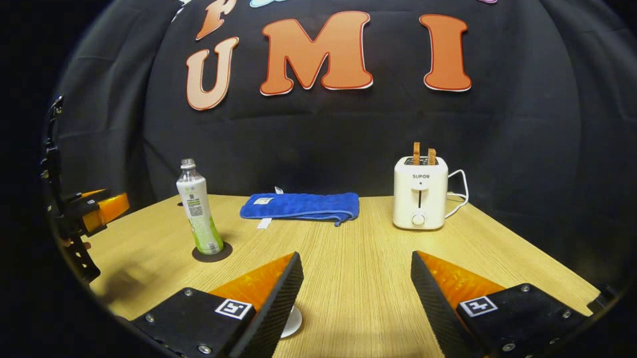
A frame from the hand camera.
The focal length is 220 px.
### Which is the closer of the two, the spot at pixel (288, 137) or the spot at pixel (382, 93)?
the spot at pixel (382, 93)

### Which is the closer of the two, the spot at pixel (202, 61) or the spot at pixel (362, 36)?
the spot at pixel (362, 36)

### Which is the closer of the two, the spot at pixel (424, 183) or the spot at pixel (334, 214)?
the spot at pixel (424, 183)

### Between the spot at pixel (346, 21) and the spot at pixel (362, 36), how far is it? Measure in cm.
approx. 8.8 centimetres

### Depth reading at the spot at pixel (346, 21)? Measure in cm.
approx. 52.3 centimetres

